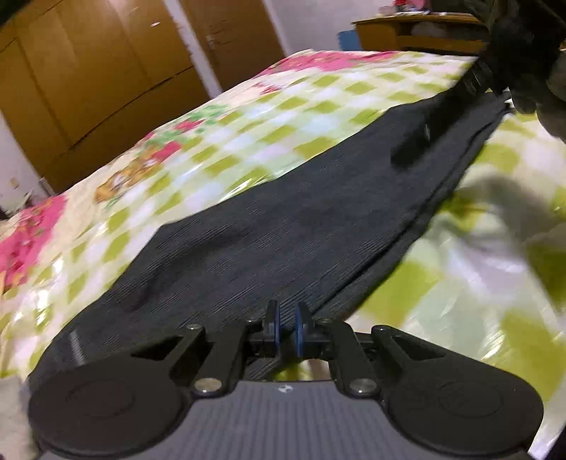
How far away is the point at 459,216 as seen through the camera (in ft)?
0.609

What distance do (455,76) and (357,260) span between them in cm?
58.7

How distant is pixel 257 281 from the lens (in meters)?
0.213

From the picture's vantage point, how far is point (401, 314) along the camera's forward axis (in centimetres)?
15.3

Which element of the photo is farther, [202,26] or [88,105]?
[202,26]

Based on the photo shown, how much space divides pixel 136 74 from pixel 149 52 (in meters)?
0.215

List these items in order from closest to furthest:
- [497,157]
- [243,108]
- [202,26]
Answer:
[497,157]
[243,108]
[202,26]

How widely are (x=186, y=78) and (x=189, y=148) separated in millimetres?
1881

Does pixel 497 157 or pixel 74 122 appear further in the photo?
pixel 74 122

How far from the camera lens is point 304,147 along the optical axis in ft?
1.182

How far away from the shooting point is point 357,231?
0.214 m

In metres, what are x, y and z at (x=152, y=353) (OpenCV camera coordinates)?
(-0.043, 0.035, 0.075)

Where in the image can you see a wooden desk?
(417, 32)

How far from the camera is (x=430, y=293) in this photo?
151 mm

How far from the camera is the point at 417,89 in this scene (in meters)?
0.402

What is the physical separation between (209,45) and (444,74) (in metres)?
2.699

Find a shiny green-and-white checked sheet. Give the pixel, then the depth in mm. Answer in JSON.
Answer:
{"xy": [268, 117], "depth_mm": 506}

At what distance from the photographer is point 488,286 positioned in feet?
0.444

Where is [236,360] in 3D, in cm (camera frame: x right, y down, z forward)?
(-1.4, 3.5, 7.8)
